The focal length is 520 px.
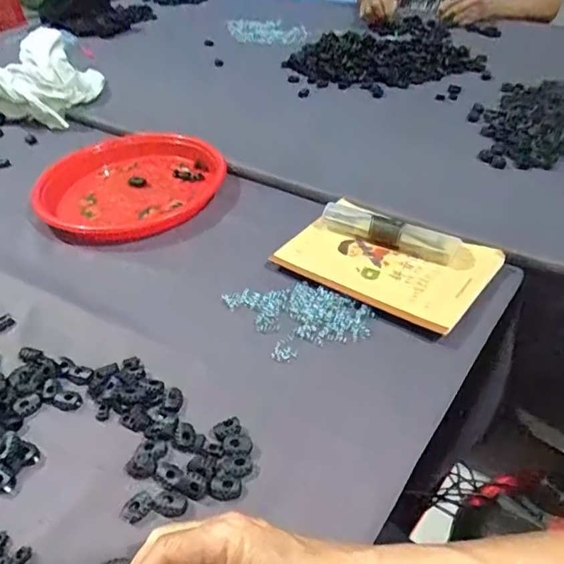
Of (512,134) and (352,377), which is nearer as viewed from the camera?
(352,377)

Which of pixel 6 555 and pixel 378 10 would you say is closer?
pixel 6 555

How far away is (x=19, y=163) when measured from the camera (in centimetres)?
85.0

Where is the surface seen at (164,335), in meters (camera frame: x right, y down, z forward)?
(-0.118, 0.054, 0.523)

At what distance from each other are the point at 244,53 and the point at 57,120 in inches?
20.47

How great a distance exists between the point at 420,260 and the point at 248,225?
0.743 feet

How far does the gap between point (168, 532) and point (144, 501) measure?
3.14 inches

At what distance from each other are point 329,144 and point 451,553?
1.103 m

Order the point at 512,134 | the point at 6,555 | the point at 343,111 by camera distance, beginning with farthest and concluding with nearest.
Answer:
the point at 343,111 → the point at 512,134 → the point at 6,555

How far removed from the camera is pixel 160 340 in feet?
1.709

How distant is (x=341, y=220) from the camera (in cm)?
60.7

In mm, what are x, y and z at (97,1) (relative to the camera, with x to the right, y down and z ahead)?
(-513, -780, 1445)

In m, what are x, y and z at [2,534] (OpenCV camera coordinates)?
(-0.198, 0.179, 0.368)

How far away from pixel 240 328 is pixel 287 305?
54 millimetres

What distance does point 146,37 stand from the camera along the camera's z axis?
54.78 inches

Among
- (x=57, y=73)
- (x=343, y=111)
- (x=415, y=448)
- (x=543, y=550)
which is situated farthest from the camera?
(x=343, y=111)

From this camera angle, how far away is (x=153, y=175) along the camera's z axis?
799 mm

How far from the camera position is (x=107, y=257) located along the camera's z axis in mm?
611

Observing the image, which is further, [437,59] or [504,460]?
[437,59]

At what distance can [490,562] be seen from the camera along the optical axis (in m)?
0.302

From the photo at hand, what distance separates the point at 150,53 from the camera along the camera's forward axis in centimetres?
143.2

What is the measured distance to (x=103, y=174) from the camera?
0.782 meters

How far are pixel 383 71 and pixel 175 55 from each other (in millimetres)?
674
